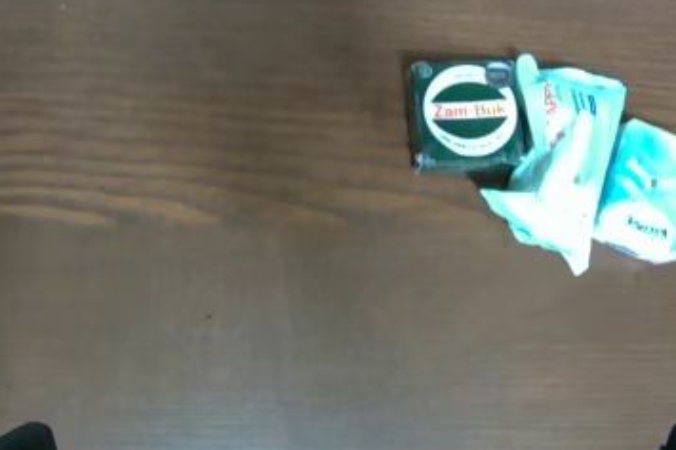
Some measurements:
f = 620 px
Prompt: Looking at this photo, what's the depth of the dark green Zam-Buk tin?
Response: That's 0.360 m.

Prompt: how wide the dark green Zam-Buk tin is?
Response: Roughly 0.064 m.

Prompt: How far does the camera sit from the teal packet at [656, 170]?
Response: Approximately 0.363 m.

Prompt: Estimate how far the dark green Zam-Buk tin at [469, 134] lies from the teal packet at [656, 170] in the physical scene.
Response: They're about 0.113 m apart.

